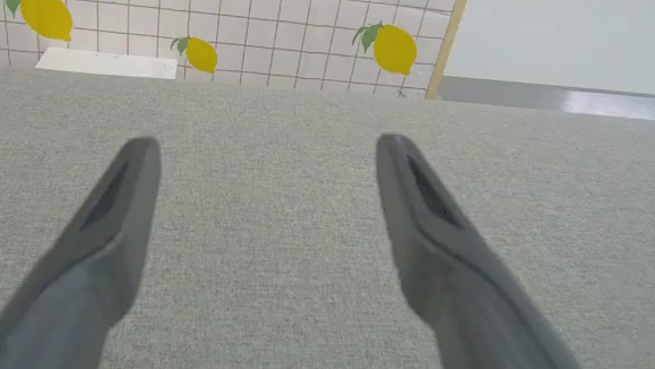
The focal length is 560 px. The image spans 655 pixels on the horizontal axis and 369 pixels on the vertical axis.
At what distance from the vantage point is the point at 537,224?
34.1 centimetres

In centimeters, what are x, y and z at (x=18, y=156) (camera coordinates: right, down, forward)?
(-17.5, -1.5, 29.3)

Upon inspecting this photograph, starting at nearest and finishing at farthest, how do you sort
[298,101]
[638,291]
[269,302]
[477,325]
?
[477,325] < [269,302] < [638,291] < [298,101]

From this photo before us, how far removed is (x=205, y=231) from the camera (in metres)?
0.276

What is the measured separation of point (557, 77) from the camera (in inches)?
50.27

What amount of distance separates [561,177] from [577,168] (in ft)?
0.084

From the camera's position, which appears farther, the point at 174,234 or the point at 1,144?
the point at 1,144

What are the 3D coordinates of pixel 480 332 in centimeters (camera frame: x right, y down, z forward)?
(1.9, 1.8, 7.5)

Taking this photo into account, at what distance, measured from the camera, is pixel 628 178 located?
41.3cm

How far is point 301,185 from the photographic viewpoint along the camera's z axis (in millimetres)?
324

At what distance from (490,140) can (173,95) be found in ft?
0.771

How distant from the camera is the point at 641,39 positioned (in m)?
1.253

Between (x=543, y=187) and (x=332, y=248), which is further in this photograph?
(x=543, y=187)

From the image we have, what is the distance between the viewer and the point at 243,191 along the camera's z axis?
12.11 inches

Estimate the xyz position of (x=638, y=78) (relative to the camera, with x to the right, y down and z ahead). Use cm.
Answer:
(69.3, -24.3, 131.8)

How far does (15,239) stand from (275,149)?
0.161 meters

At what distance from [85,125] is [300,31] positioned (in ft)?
2.060

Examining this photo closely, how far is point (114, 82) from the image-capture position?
1.288 feet

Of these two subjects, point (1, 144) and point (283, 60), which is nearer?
point (1, 144)

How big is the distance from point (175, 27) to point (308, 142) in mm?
598

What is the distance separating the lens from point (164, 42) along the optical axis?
0.880 meters

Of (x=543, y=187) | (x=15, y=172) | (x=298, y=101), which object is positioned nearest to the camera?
(x=15, y=172)

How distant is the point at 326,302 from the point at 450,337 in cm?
18.2
